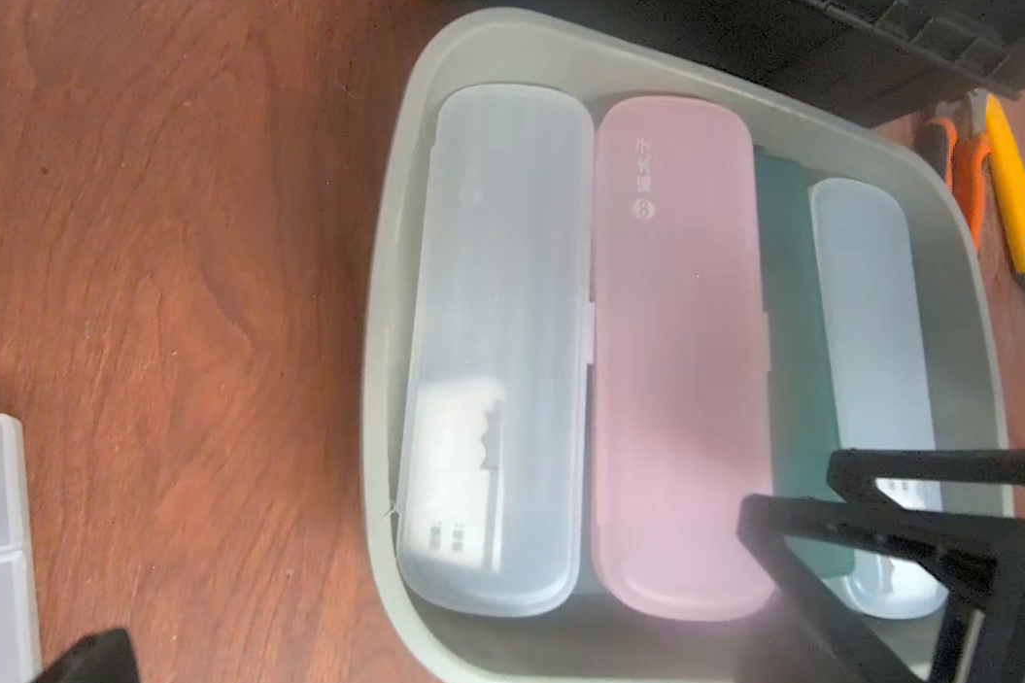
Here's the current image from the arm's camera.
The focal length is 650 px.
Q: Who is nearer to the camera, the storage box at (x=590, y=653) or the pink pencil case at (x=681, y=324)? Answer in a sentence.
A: In the comparison between the storage box at (x=590, y=653) and the pink pencil case at (x=681, y=324), the closer to the camera is the storage box.
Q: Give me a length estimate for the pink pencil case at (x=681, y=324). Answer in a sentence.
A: In the real world, the longest dimension of the pink pencil case at (x=681, y=324) is about 8.8 inches.
